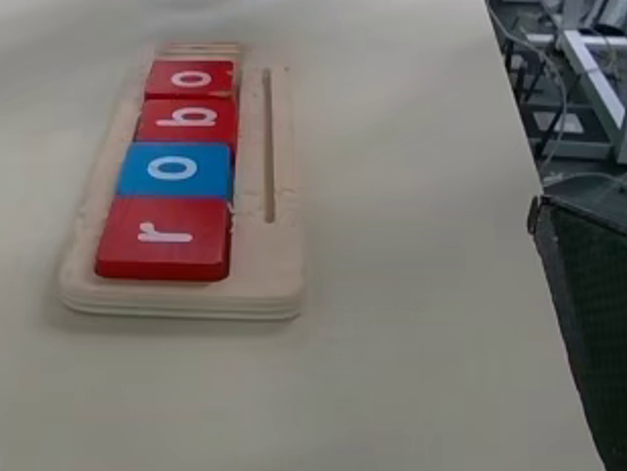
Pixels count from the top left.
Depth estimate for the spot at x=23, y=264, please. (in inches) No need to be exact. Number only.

8

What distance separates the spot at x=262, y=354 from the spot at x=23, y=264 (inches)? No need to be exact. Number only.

3

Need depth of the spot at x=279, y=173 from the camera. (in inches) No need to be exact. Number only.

9

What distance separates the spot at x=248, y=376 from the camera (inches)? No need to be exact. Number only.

7

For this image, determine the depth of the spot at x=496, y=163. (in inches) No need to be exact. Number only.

11

